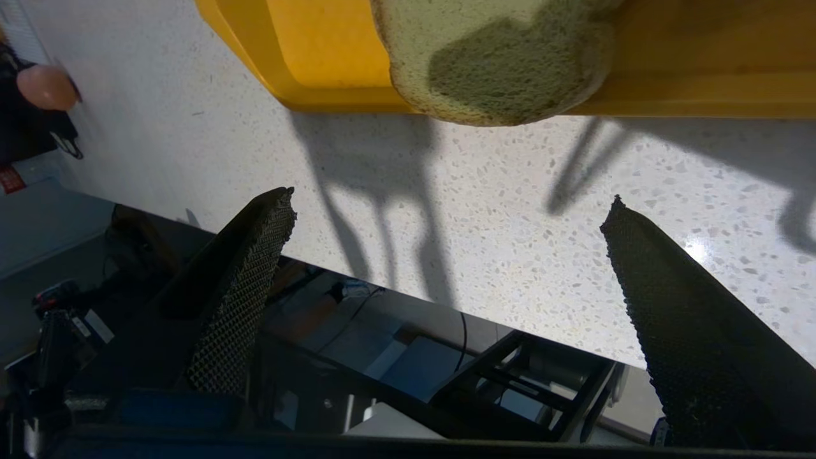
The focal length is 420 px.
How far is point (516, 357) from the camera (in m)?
0.653
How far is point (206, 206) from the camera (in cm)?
46.9
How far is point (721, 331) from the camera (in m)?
0.077
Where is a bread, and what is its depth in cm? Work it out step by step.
Location: (500, 61)
Endpoints: (391, 62), (611, 62)
Span in pixels = 611 - 391 = 220 px
Real span ≈ 8.4 cm
Distance = focal length × real span / span in pixels = 420 × 8.4 / 220 = 16.0 cm
